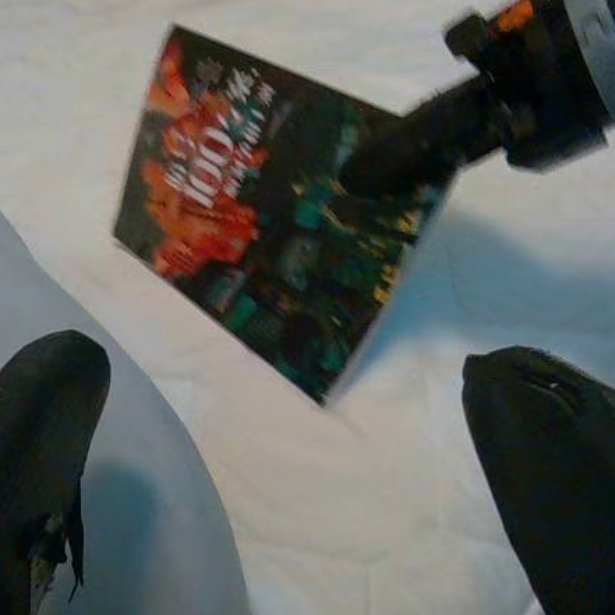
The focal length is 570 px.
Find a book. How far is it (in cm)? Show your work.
Pixel: (239, 214)
Opposite edges: (203, 309), (321, 86)
Span in the image = sqrt((321 - 203)^2 + (309 - 86)^2) = 252 px
True span ≈ 14.6 cm
Depth = focal length * true span / span in the image = 570 * 14.6 / 252 = 33.0 cm
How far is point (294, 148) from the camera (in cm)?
30.0
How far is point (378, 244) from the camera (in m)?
0.279
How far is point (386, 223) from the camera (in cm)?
27.4
